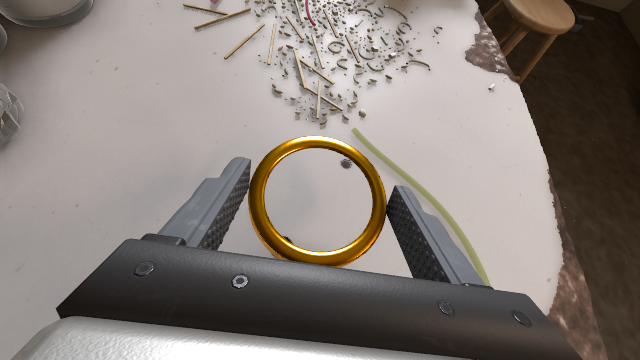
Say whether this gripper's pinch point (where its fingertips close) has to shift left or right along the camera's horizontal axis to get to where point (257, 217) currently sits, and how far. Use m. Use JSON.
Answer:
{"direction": "left", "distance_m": 0.037}

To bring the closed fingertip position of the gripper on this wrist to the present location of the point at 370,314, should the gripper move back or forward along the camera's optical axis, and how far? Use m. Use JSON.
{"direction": "back", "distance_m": 0.097}

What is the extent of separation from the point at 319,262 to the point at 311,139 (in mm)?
79

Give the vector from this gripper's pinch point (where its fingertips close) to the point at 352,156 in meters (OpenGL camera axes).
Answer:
(0.021, 0.019, -0.013)

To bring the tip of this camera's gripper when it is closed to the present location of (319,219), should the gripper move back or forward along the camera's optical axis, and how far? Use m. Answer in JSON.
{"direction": "forward", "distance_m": 0.045}

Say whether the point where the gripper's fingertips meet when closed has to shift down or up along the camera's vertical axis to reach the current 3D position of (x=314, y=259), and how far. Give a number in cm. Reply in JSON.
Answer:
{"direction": "down", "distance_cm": 4.0}

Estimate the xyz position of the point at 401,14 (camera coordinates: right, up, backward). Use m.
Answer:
(0.108, 0.219, -0.326)

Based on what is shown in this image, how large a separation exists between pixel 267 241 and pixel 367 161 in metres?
0.082

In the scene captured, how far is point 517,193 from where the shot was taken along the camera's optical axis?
240mm

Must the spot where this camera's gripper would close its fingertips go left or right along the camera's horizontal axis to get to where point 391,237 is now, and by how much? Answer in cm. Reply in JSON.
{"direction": "right", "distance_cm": 5.7}

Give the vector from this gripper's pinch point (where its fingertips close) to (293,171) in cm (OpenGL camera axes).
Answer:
(-2.4, 1.1, -5.9)

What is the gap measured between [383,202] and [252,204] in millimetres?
80

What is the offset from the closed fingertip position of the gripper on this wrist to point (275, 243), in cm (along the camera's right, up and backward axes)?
(-2.6, -3.1, 1.8)

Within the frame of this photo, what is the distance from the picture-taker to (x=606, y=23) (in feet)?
6.404

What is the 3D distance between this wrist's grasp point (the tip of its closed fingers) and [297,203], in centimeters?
5.4

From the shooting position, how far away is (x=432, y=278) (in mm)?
99

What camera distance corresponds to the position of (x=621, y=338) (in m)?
0.942

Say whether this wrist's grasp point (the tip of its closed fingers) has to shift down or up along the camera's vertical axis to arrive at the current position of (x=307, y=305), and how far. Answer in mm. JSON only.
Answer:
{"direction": "down", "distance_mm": 24}

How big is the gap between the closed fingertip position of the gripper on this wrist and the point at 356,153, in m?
0.035

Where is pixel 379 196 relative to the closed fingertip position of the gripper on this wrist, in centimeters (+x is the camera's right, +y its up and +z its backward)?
(3.7, -0.7, -0.4)
